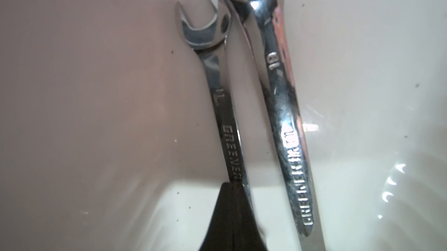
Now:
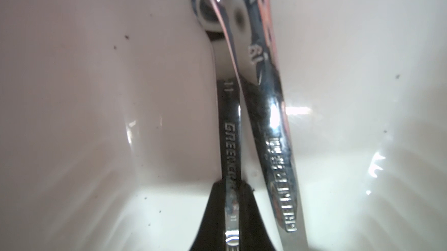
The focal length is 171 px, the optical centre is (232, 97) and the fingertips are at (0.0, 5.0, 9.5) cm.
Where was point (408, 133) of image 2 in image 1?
[428, 138]
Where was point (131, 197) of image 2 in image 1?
[166, 190]
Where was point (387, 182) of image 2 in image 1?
[407, 186]
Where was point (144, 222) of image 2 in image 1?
[173, 217]
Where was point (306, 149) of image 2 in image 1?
[321, 155]
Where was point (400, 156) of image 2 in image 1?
[420, 160]
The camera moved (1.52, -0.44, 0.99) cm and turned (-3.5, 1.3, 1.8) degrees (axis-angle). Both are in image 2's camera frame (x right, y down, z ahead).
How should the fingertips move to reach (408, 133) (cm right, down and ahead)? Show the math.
Same point in image 1: (428, 138)
Lens distortion: small
With the camera's turn undone = (428, 138) rotated by (3.5, -1.3, -1.8) degrees = (418, 120)
Disparity in y = 120 - 133 = -13 px
Pixels from centre = 120 - 97 = 23 px
Depth = (focal length · move down - pixels from centre · move ahead) / disparity = (171 · (-0.44) - 23 · 0.99) / (-13) = (-75.24 - 22.77) / (-13) = -98.01 / (-13) = 7.5 cm
Right of the camera = (x - centre x) · depth / focal length = (408 - 232) · 7.5 / 171 = 7.7 cm
Down from the camera = (y - centre y) · depth / focal length = (133 - 97) · 7.5 / 171 = 1.6 cm
From the fingertips = (right, down, depth) - fingertips = (7.7, 1.6, 7.5) - (0.0, 5.0, 9.5) = (7.7, -3.4, -2.0) cm
Between the fingers? no
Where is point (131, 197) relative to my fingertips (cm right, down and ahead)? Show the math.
Same point in image 1: (166, 190)
Lens distortion: small
With the camera's turn undone = (166, 190) rotated by (3.5, -1.3, -1.8) degrees = (166, 180)
Disparity in x = 166 - 131 = 35 px
Pixels from centre = 166 - 232 = -66 px
Depth = (focal length · move right - pixels from centre · move ahead) / disparity = (171 · 1.52 - (-66) · 0.99) / 35 = (259.92 - (-65.34)) / 35 = 325.26 / 35 = 9.3 cm
Right of the camera ≈ -5.5 cm
Down from the camera ≈ 5.1 cm
From the fingertips = (right, down, depth) - fingertips = (-5.5, 5.1, 9.3) - (0.0, 5.0, 9.5) = (-5.5, 0.1, -0.2) cm
Between the fingers? no
